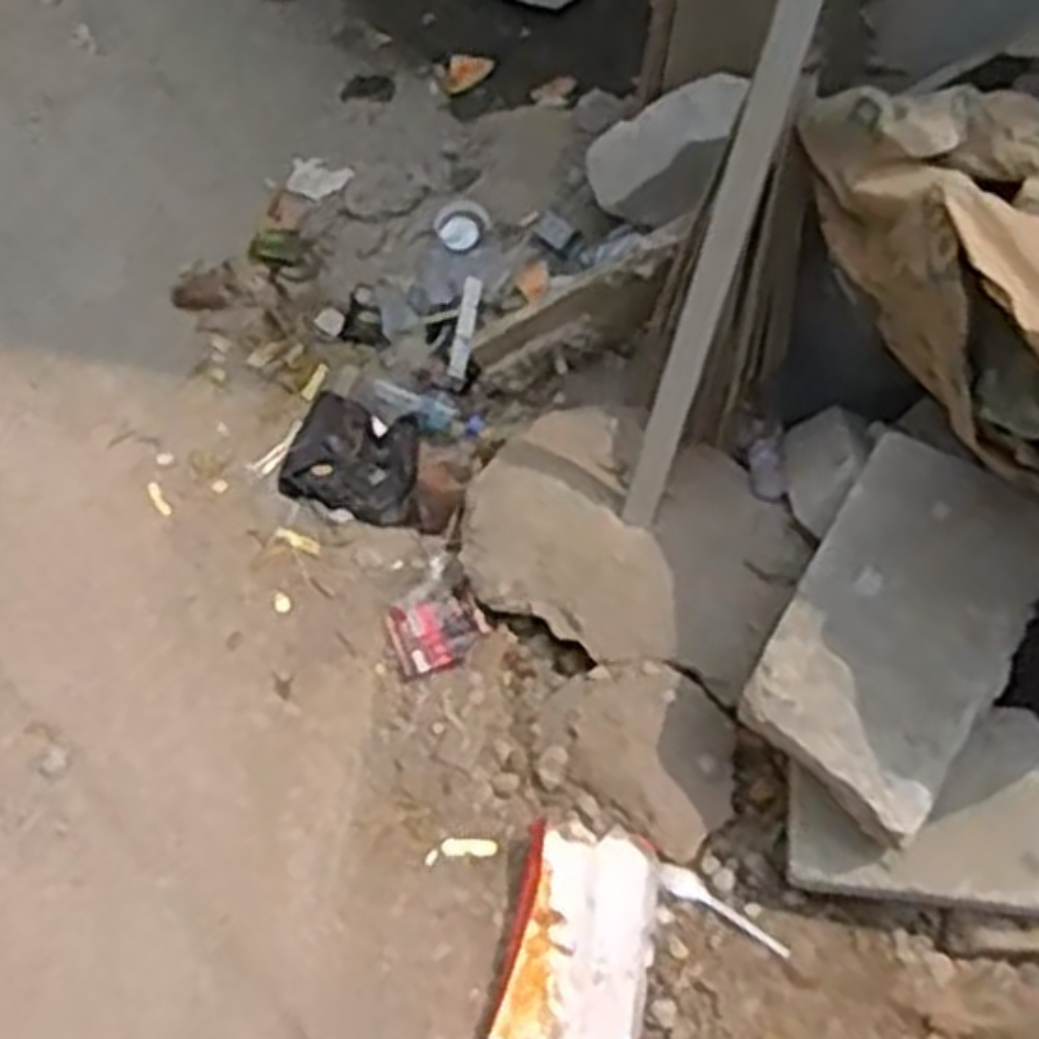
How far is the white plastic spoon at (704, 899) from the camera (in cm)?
146.1
